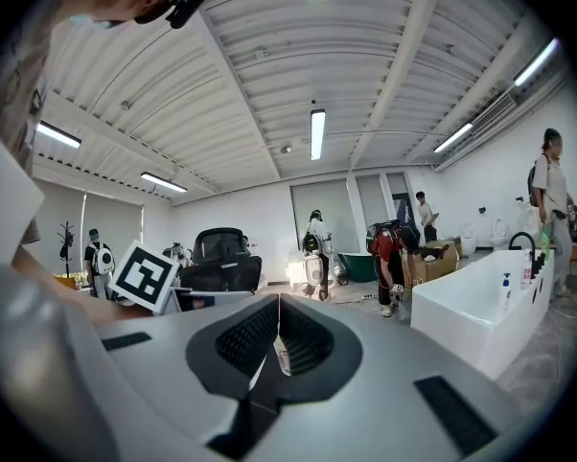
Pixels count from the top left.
Prompt: In terms of distance from the camera, by what margin does the point at 186,198 exceed the point at 337,301 in m?
Response: 1.68 meters

Prompt: Between the point at 330,163 and the point at 376,126, what's closest to the camera?
Response: The point at 376,126

Prompt: How far off is the point at 247,168 from whoever took this picture in m?
Response: 3.19 meters

